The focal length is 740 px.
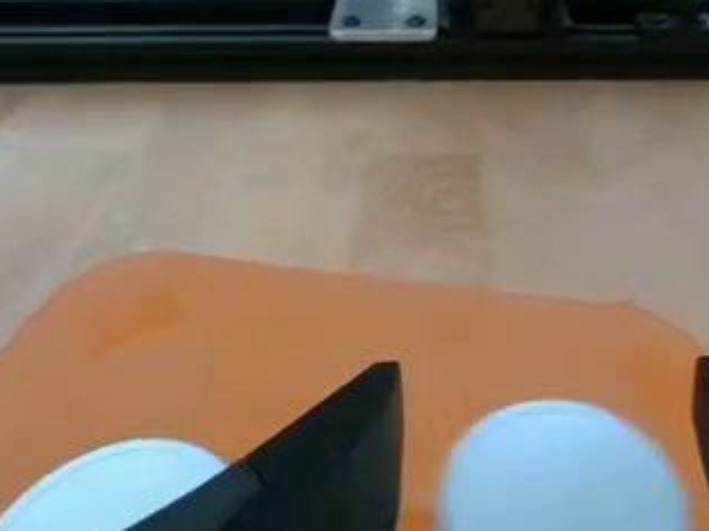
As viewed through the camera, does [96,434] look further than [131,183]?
No

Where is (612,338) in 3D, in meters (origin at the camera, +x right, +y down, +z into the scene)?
(0.079, 0.023, 0.218)

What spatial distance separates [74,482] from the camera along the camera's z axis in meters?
0.11

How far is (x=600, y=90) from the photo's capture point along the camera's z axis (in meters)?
0.34

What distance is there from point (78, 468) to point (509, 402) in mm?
122

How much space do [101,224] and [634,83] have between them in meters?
0.24

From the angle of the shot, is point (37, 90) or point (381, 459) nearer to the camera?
point (381, 459)

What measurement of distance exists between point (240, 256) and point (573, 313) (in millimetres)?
116

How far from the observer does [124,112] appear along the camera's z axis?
35.1 cm

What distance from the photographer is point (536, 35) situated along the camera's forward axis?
13.42 inches

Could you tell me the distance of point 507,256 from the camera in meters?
0.25

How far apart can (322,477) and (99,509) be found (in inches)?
1.98

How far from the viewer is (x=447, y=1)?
35.7 cm

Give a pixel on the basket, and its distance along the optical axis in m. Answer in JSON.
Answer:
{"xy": [336, 324], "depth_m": 0.235}

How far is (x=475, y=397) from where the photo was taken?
20.7 cm

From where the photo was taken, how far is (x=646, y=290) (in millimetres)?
232

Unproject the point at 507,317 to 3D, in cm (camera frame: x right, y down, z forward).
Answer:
(4.9, 1.7, 23.0)

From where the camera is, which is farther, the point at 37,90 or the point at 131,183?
the point at 37,90
